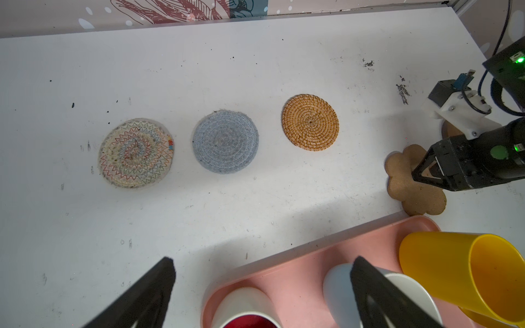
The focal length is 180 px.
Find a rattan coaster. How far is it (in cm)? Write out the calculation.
Position in the image: (311, 122)
Endpoints: (281, 122), (338, 122)
Apparent size = 338 - 281 = 57 px
True size ~ 10.8 cm
Distance = focal length * true size / apparent size = 180 * 10.8 / 57 = 34.1 cm
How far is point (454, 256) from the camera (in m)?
0.21
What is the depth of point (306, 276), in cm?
26.3
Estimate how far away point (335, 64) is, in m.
0.39
